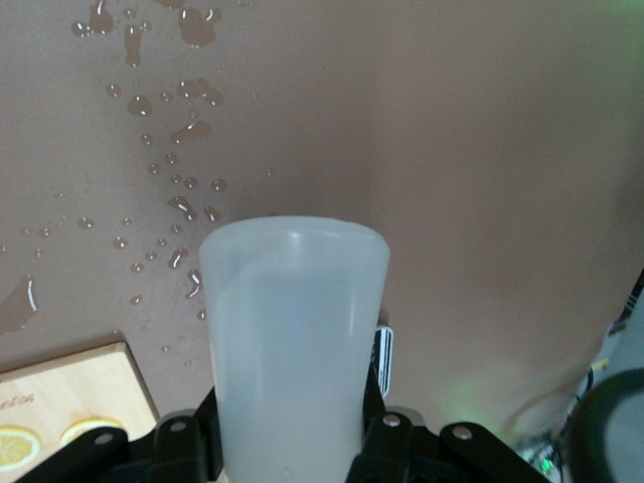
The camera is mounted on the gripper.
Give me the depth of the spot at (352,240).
About 4.8 inches

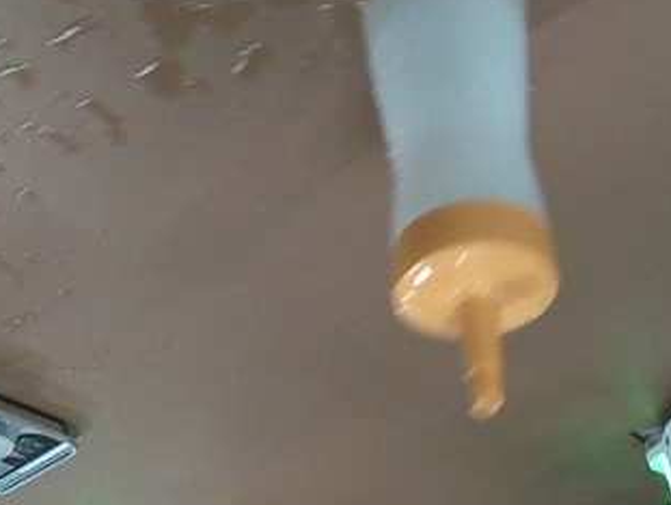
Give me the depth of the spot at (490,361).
About 10.3 inches

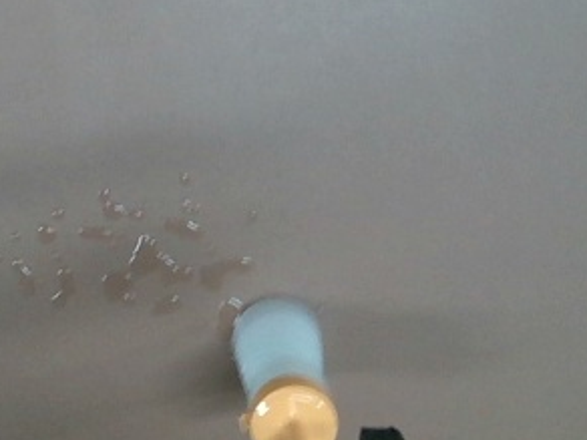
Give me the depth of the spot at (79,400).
About 25.4 inches

